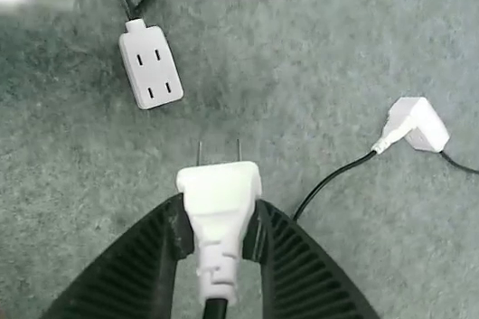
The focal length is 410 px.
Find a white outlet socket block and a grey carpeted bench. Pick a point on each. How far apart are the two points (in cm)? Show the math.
White outlet socket block: pixel (151, 67), depth ≈ 26.4 cm
Grey carpeted bench: pixel (51, 164), depth ≈ 26.4 cm
Difference in the image plane ≈ 9.0 cm
Depth difference = 26.4 − 26.4 = 0.0 cm
Total distance = √(difference in the image plane² + depth difference²) = √(9.0² + 0.0²) = 9.0 cm
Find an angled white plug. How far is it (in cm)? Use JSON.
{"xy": [417, 123], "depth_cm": 32.9}
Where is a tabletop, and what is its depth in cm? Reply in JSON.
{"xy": [357, 38], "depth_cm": 33.6}
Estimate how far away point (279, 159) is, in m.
0.32
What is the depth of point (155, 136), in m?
0.28
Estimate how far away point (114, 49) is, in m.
0.27
